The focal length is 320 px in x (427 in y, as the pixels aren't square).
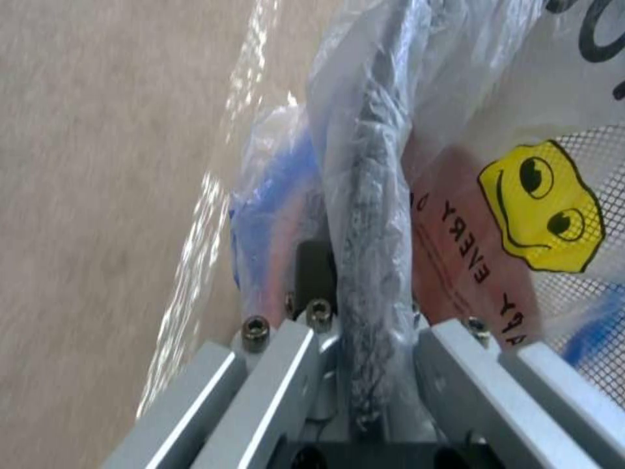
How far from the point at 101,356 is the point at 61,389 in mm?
39

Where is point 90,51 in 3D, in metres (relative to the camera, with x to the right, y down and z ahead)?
(-0.274, -0.168, 0.391)

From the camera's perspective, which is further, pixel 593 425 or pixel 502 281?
pixel 502 281

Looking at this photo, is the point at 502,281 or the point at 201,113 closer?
the point at 502,281

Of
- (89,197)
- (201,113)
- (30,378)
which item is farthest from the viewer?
(201,113)

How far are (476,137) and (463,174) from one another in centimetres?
2.4

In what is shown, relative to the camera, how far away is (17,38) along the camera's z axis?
36.7 centimetres

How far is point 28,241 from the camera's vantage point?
33.7 cm

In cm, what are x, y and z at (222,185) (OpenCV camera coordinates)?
(-11.7, -4.7, 41.4)

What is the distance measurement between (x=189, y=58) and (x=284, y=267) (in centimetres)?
37.2

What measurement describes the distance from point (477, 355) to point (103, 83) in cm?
45.9

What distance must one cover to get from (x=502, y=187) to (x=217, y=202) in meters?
0.318

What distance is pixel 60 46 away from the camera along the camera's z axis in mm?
381

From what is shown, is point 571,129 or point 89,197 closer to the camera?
point 571,129

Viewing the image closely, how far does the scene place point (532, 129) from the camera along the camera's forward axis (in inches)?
6.73

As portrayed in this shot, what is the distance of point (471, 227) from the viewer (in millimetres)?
219

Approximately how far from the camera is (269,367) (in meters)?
0.079

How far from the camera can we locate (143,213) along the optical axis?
14.85 inches

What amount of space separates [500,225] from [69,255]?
41.0 cm

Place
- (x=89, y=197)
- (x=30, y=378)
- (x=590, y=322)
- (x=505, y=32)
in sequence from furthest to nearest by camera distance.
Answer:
(x=89, y=197)
(x=30, y=378)
(x=590, y=322)
(x=505, y=32)

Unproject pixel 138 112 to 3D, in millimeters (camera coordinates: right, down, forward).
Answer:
(-217, -113, 396)

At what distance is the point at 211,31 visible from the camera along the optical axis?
1.470 feet

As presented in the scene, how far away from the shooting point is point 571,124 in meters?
0.160
